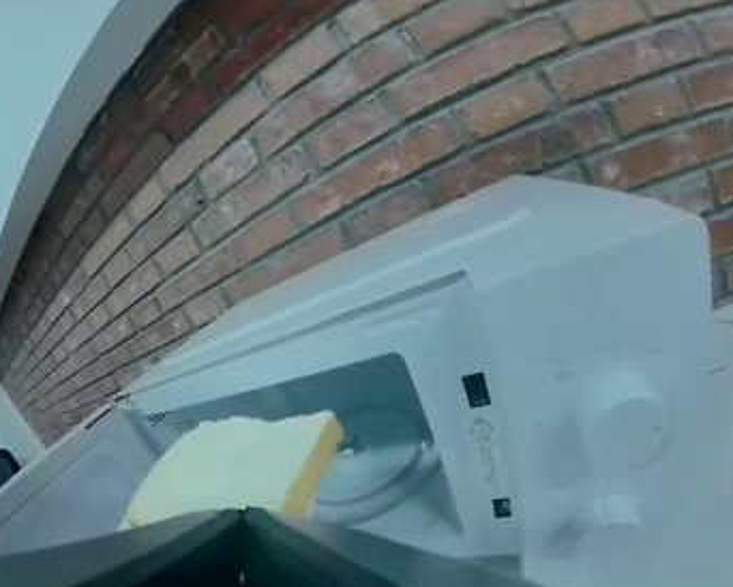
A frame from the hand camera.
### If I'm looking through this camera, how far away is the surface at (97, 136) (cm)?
It's about 47.1 centimetres away.

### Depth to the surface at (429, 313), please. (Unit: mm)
I'd say 172 millimetres.

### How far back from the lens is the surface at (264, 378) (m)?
About 0.209 metres from the camera.

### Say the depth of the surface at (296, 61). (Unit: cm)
Approximately 40.1 centimetres.

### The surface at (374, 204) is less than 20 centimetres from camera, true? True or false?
false

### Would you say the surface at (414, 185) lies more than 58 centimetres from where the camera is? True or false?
false

